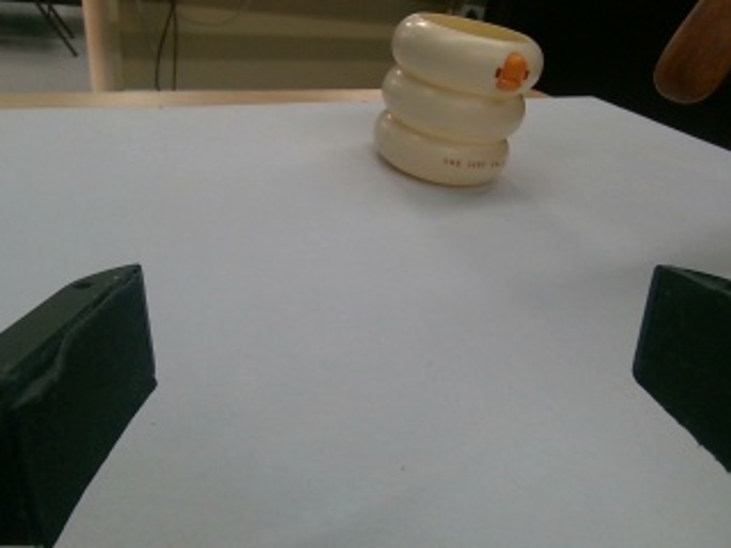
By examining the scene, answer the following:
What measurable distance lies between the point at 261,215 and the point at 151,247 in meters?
0.066

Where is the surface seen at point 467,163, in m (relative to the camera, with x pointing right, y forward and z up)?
(0.069, 0.345, 0.076)

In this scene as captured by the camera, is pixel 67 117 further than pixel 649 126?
No

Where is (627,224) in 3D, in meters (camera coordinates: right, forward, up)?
(0.188, 0.367, 0.036)

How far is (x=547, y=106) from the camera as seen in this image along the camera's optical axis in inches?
23.95

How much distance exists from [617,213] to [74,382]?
396 millimetres

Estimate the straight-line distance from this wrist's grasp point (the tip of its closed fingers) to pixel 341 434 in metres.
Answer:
0.083

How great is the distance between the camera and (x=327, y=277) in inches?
9.70

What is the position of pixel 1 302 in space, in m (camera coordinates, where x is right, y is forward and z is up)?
(-0.146, 0.190, -0.011)

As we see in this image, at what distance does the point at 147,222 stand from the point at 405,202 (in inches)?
6.34

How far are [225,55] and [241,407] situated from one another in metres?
1.558

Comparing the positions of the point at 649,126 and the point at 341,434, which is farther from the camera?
the point at 649,126

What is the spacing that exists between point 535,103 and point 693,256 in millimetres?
328

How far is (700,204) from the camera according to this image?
428mm

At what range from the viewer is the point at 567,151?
18.91 inches

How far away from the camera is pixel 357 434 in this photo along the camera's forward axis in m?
0.174

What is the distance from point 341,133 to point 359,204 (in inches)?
4.74

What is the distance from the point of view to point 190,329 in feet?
0.653

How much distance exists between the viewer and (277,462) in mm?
159

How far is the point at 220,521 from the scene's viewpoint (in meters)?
0.140

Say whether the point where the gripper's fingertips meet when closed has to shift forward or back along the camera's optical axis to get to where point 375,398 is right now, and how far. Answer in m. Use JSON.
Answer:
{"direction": "forward", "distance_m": 0.077}

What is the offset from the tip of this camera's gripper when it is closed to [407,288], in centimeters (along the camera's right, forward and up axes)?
(1.7, 13.9, -0.6)

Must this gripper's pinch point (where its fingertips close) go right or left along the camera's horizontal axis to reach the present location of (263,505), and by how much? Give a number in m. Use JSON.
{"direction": "left", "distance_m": 0.035}

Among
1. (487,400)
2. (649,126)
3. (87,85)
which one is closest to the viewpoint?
(487,400)

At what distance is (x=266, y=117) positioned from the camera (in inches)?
16.30

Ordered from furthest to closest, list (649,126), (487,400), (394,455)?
(649,126), (487,400), (394,455)

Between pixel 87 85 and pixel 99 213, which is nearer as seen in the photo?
pixel 99 213
